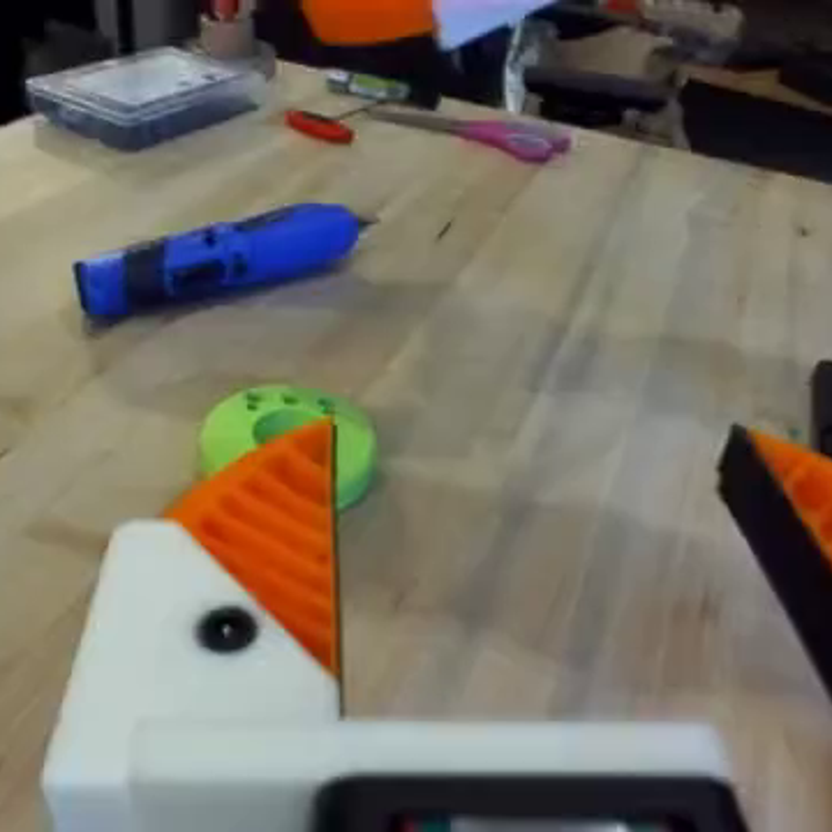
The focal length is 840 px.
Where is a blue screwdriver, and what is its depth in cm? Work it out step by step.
Pixel: (225, 257)
Edges: (215, 224), (231, 289)
Size in the image = √((231 − 215)² + (289 − 224)²) = 67 px
Real size ≈ 4.3 cm
Distance = focal length × real size ÷ size in the image = 840 × 4.3 ÷ 67 = 53.9 cm
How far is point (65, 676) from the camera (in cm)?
32.5
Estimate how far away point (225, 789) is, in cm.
9.1
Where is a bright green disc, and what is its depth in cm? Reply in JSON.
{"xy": [271, 407], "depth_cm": 43.9}
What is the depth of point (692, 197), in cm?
79.1
